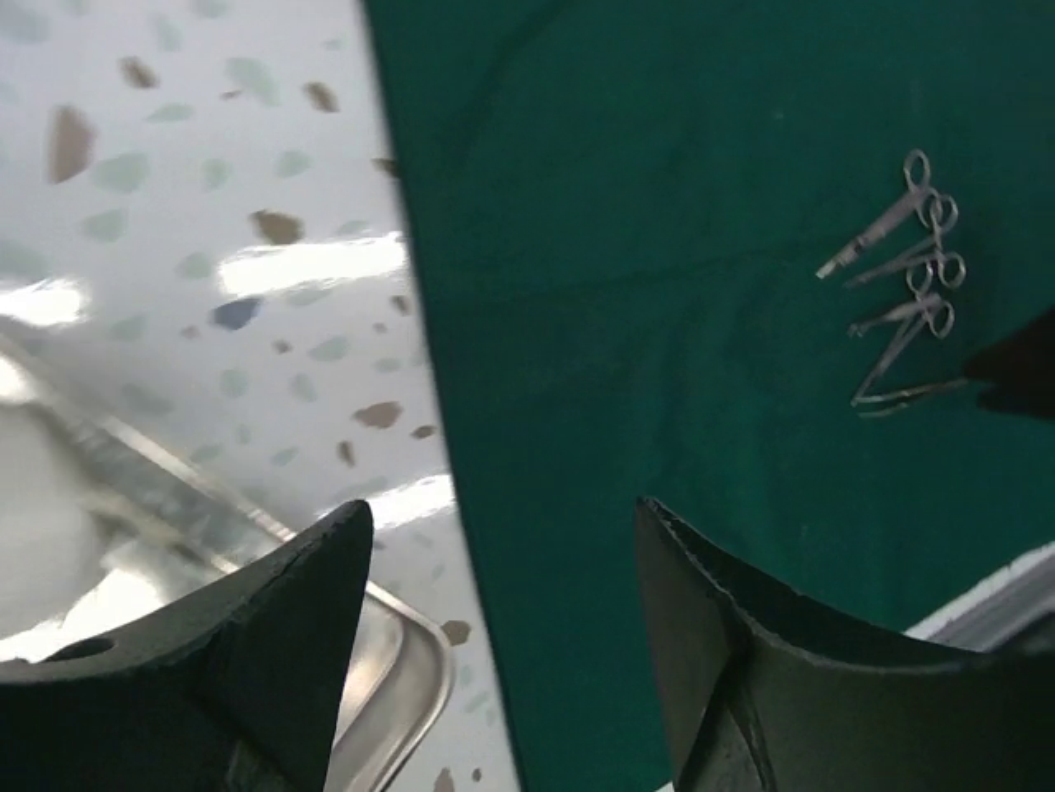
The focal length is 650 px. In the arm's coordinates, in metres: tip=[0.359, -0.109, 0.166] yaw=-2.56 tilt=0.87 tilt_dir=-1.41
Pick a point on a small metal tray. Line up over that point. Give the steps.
Small metal tray: at (152, 528)
Going straight down, the gripper lands at: (363, 433)
Error right in the picture ≈ -0.083 m
Error up in the picture ≈ -0.033 m
Picture right, in the arm's axes = (cos(yaw), sin(yaw)) = (cos(-2.56), sin(-2.56)) = (-0.836, -0.549)
Picture up, in the arm's axes = (-sin(yaw), cos(yaw)) = (0.549, -0.836)
Move = error right * picture right + error up * picture up = -0.083 * (-0.836, -0.549) + (-0.033) * (0.549, -0.836) = (0.051, 0.073) m
Target = tip + move = (0.359, -0.109) + (0.051, 0.073) = (0.410, -0.036) m
Length of the move = sqrt(0.051^2 + 0.073^2) = 0.089 m
Lined up already (within 0.02 m)? 0.089 >= 0.02, so no
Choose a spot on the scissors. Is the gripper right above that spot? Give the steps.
Scissors: at (917, 197)
Going straight down, the gripper lands at: (363, 433)
Error right in the picture ≈ 0.388 m
Error up in the picture ≈ 0.148 m
Picture right, in the arm's axes = (cos(yaw), sin(yaw)) = (cos(-2.56), sin(-2.56)) = (-0.836, -0.549)
Picture up, in the arm's axes = (-sin(yaw), cos(yaw)) = (0.549, -0.836)
Move = error right * picture right + error up * picture up = 0.388 * (-0.836, -0.549) + 0.148 * (0.549, -0.836) = (-0.243, -0.337) m
Target = tip + move = (0.359, -0.109) + (-0.243, -0.337) = (0.116, -0.446) m
Length of the move = sqrt((-0.243)^2 + (-0.337)^2) = 0.415 m
Lined up (within 0.02 m)? 0.415 >= 0.02, so no
